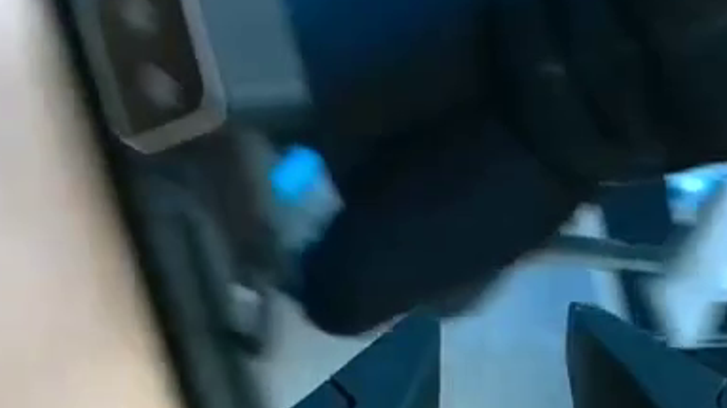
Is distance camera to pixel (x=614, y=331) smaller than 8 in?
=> Yep
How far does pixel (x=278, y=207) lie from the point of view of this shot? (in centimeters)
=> 16.7 cm
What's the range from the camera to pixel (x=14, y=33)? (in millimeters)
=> 172 mm
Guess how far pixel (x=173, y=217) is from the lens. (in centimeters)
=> 18.3 cm
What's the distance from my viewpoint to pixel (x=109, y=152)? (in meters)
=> 0.181 m
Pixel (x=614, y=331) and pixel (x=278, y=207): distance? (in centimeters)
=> 10.0 cm
